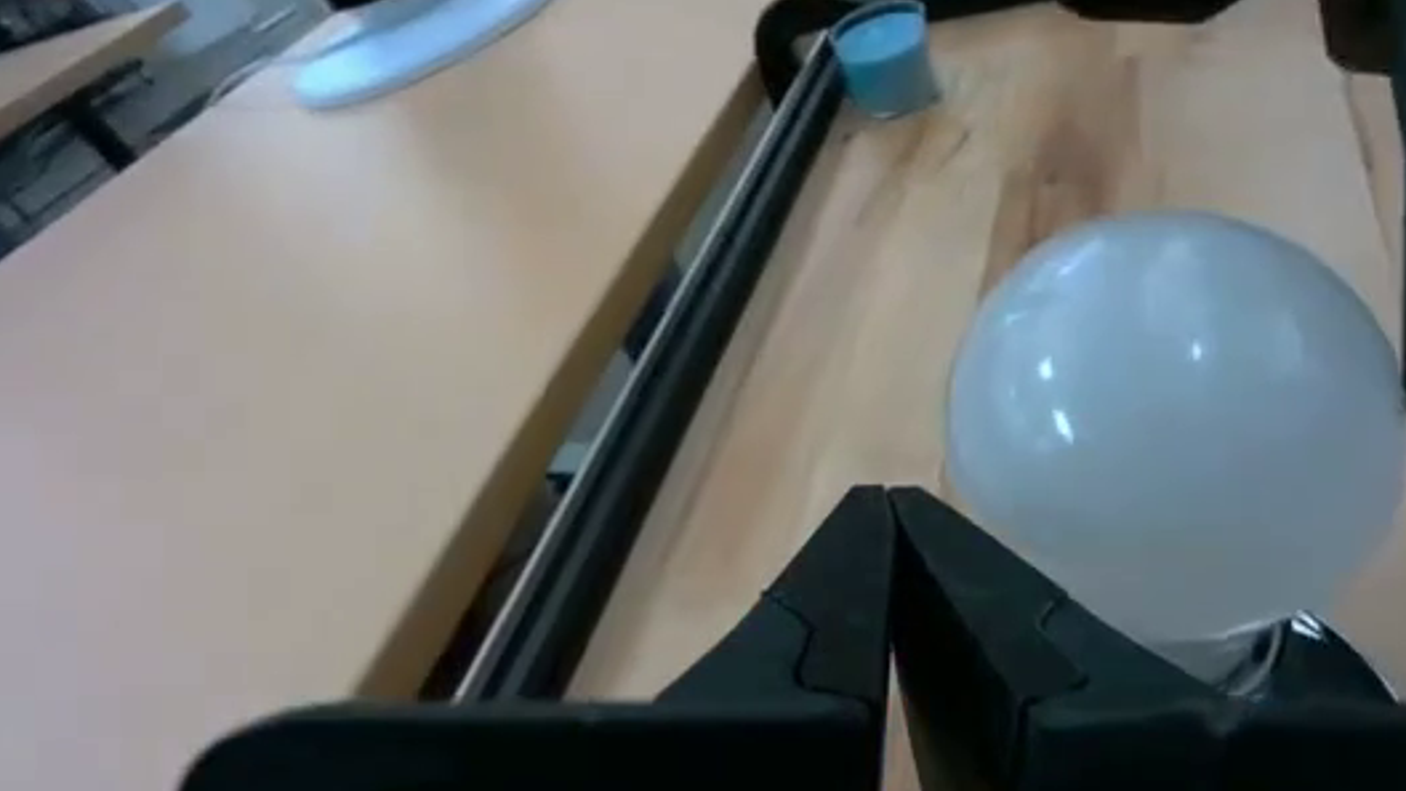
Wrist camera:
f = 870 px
how wide the blue cap is? No need to be exact.
2 inches

What distance is the blue cap from the camera at? No need to be exact.
17 inches

